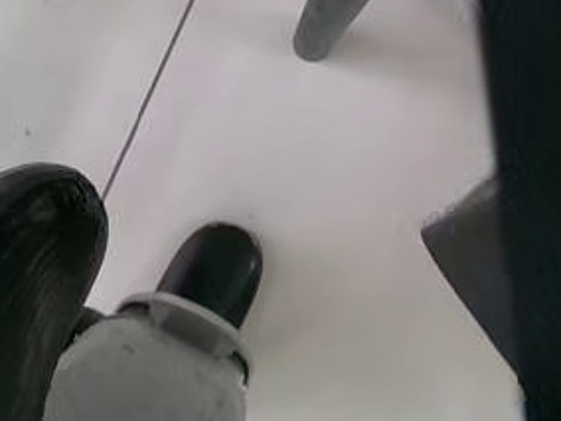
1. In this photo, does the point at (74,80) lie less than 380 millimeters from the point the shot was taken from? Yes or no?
No.
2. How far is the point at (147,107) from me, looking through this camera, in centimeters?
The camera is 61.8 centimeters from the point at (147,107).
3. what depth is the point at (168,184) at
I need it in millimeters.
Looks like 620 millimeters.
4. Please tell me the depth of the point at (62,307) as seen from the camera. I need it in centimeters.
The depth is 8.9 centimeters.
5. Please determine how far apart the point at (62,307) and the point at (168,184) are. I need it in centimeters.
approx 53.6 centimeters
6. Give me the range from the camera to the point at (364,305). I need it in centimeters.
The camera is 63.1 centimeters from the point at (364,305).
